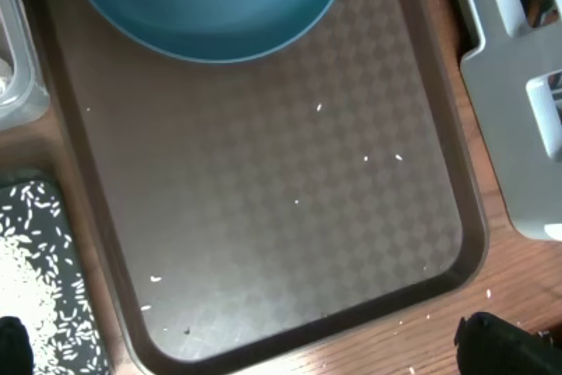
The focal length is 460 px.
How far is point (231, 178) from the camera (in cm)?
35.1
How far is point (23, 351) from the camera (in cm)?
9.5
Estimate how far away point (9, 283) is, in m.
0.32
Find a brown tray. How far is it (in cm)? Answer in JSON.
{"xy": [295, 207], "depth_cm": 35.9}
